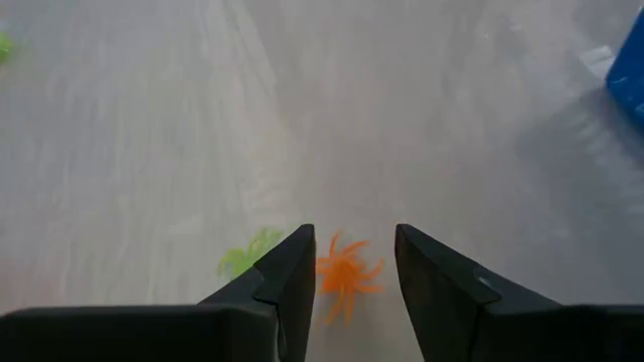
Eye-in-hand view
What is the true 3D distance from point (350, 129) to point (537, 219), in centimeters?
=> 9.1 cm.
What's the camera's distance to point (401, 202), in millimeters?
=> 144 mm.
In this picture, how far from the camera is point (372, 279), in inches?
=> 5.2 in.
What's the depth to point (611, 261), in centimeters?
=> 12.1 cm.
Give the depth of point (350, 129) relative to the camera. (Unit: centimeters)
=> 16.3 cm.
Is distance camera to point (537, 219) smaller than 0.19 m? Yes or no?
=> Yes.
